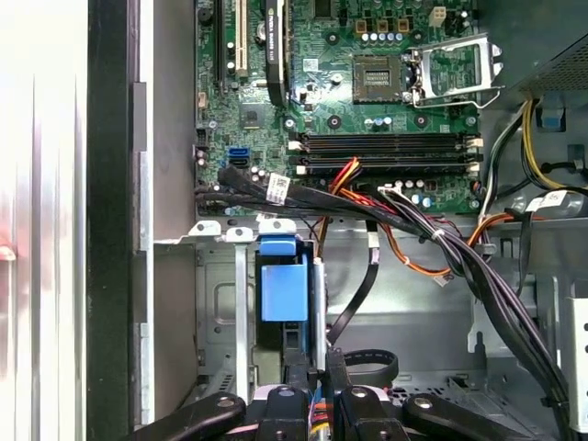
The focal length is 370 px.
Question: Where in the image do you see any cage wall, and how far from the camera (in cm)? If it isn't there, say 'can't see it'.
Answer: (x=216, y=311), 32.2cm

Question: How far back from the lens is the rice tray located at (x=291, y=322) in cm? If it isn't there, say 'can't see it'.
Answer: can't see it

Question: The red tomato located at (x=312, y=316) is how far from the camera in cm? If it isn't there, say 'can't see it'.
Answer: can't see it

